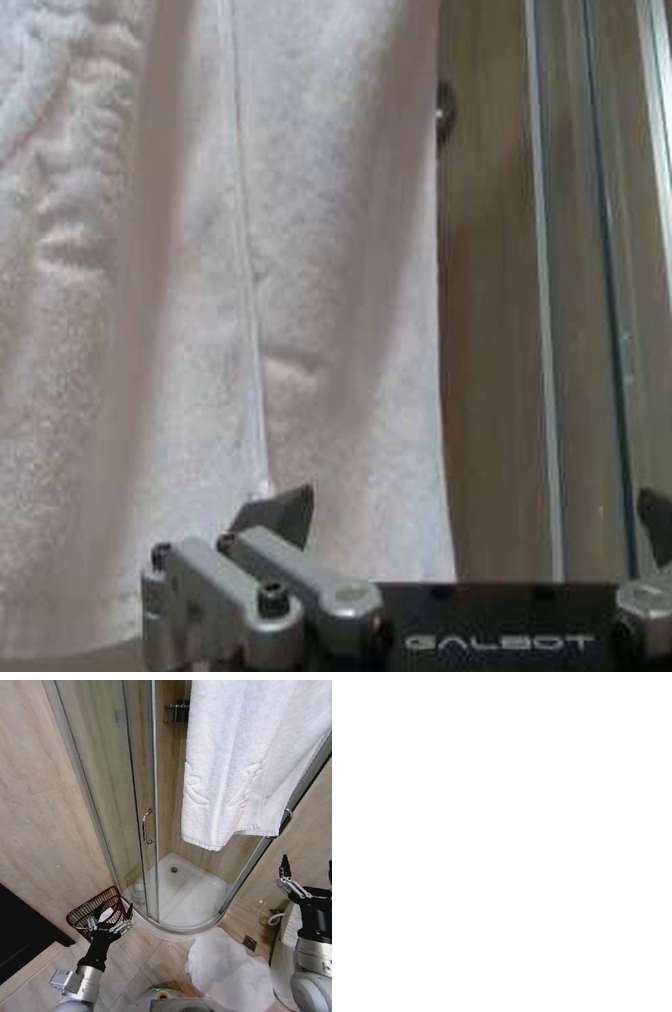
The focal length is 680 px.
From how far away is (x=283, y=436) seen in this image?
344mm

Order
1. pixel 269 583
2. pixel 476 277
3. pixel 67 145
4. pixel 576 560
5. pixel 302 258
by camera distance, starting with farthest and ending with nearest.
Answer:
1. pixel 476 277
2. pixel 576 560
3. pixel 302 258
4. pixel 67 145
5. pixel 269 583

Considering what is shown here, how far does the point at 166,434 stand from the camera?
1.130ft

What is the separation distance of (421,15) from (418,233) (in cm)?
11.3

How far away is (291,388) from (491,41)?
102.3 cm

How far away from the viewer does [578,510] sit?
509 mm

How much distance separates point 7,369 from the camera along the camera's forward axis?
0.29 metres

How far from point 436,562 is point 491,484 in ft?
2.43

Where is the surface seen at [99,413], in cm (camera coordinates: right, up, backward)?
(-10.0, -2.5, -31.8)

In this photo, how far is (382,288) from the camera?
41.3 centimetres

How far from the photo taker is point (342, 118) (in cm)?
40.5

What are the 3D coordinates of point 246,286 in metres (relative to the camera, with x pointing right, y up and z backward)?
(-0.045, 0.020, -0.367)

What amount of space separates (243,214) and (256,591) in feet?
0.85

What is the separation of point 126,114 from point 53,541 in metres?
0.15

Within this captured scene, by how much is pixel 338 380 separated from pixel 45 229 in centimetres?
15.6

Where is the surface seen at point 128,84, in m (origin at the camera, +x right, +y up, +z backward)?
(-0.098, 0.092, -0.345)

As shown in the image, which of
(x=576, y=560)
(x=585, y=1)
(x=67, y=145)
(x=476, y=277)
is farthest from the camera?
(x=476, y=277)

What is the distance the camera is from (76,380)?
307 millimetres

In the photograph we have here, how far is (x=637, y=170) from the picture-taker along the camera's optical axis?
35.04 inches

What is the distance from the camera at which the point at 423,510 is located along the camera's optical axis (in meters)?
0.36

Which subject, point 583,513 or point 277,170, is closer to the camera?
point 277,170

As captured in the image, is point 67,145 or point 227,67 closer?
point 67,145
